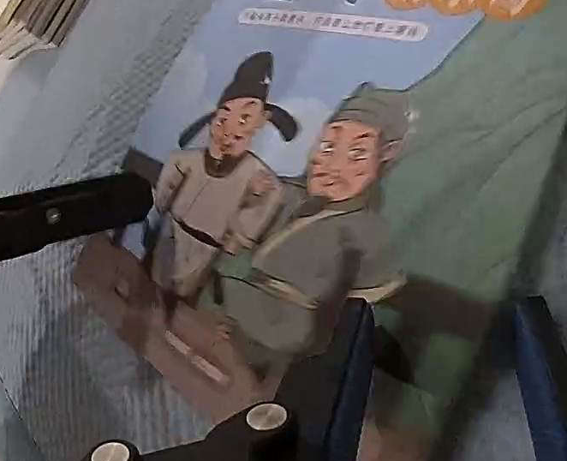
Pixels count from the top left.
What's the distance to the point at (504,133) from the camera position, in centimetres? 12.7
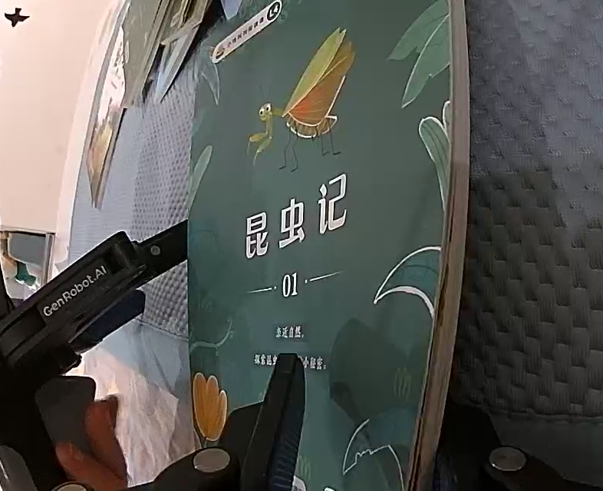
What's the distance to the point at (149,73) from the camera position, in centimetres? 38.7
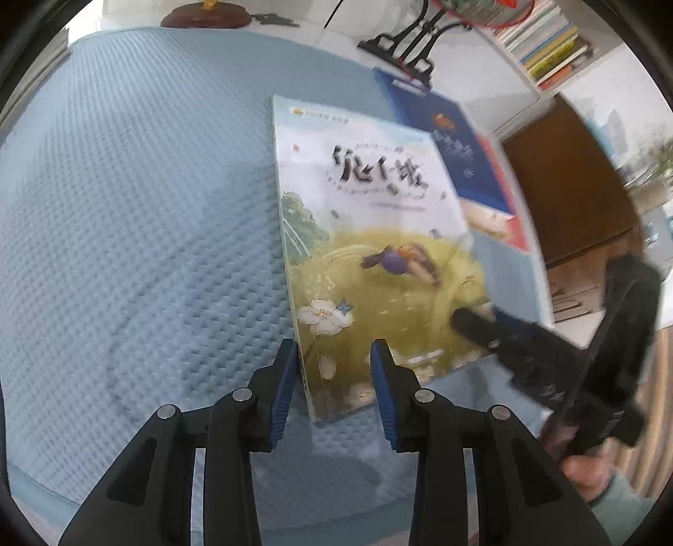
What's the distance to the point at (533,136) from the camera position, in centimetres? 42.3
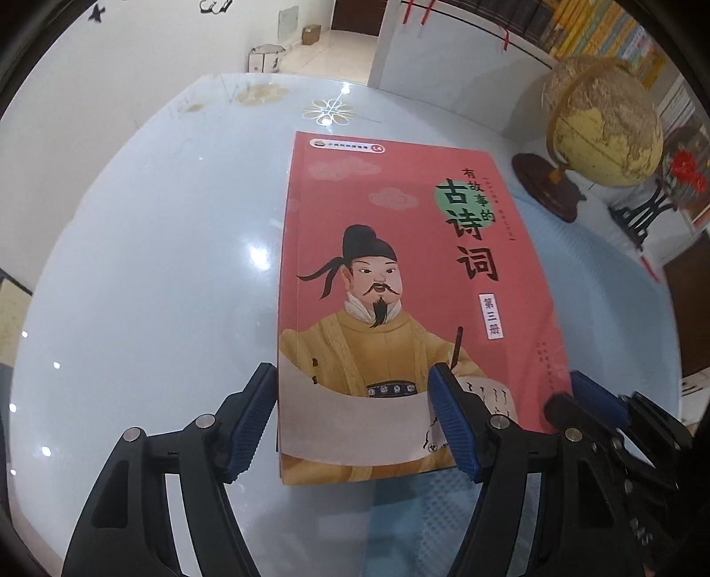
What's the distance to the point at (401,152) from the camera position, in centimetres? 18.6
